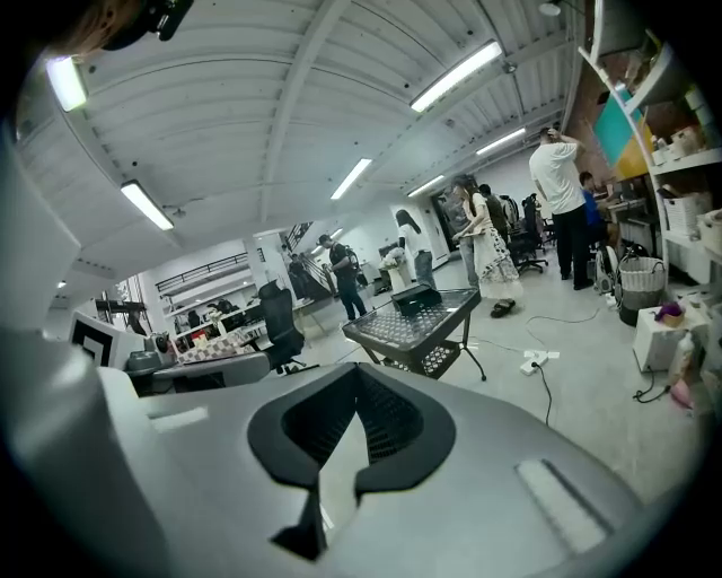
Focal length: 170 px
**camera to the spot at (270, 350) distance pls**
1587 mm or so.

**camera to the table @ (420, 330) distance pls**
694 mm or so.

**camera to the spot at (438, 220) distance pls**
5585 mm or so.

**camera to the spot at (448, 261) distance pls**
5694 mm or so.

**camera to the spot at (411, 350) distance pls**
564 mm or so.

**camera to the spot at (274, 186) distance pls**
2671 mm or so.

